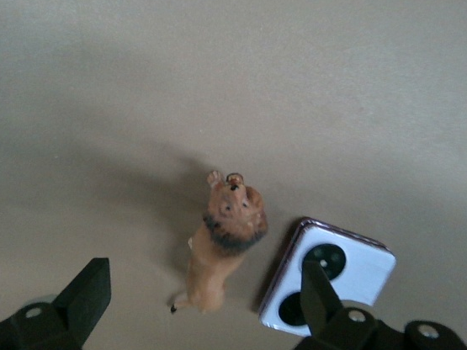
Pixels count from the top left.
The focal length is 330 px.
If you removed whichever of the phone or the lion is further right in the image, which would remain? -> the lion
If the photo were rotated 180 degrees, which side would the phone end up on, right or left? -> left
